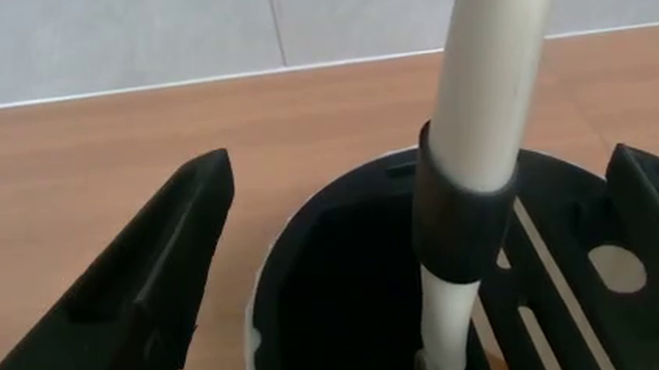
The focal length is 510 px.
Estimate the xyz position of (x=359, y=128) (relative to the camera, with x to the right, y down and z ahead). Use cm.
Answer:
(3.3, -5.8, 52.3)

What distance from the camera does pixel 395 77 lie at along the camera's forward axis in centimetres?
58.9

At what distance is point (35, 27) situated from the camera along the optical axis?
584mm

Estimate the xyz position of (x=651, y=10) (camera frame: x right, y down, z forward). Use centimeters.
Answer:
(41.8, -22.8, 60.8)

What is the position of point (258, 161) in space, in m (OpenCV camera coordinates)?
(-0.066, -0.023, 0.496)

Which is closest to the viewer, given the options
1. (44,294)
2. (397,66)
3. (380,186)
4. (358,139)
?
(380,186)

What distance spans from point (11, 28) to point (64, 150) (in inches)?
6.33

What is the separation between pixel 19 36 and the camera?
1.931ft

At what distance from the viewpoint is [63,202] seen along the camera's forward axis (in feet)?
1.58

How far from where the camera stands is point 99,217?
0.46 metres

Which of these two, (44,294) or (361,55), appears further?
(361,55)

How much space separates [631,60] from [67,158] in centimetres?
63.9

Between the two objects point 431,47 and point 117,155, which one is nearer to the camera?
point 117,155

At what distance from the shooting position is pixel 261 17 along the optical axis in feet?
1.94

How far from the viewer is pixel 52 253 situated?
1.434 feet

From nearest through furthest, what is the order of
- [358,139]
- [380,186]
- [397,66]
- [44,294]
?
[380,186] → [44,294] → [358,139] → [397,66]

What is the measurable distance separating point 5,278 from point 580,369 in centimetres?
43.8

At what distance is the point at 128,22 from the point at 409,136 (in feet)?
1.11

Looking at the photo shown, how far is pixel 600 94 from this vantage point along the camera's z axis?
53.0 centimetres

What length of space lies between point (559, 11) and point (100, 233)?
566 mm

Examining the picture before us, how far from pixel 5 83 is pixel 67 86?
0.218ft

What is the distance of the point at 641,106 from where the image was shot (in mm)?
508

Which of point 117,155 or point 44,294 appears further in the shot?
point 117,155
